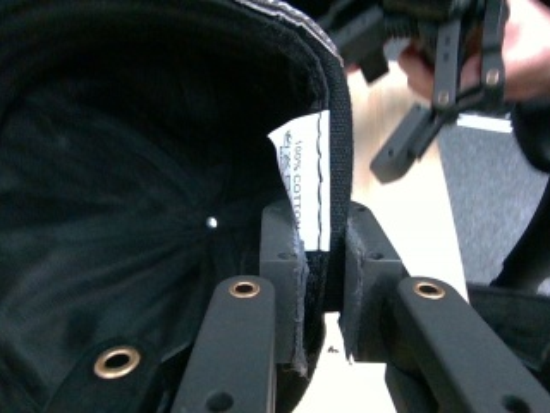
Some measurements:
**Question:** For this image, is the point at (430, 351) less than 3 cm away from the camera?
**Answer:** no

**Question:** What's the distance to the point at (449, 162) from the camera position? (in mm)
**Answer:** Maybe 1157 mm.

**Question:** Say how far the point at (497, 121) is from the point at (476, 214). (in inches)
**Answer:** Roughly 16.8 in.

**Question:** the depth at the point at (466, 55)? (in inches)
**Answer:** Roughly 7.4 in.

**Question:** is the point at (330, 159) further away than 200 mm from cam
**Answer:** no

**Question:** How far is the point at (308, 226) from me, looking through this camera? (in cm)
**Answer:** Depth: 9.3 cm.

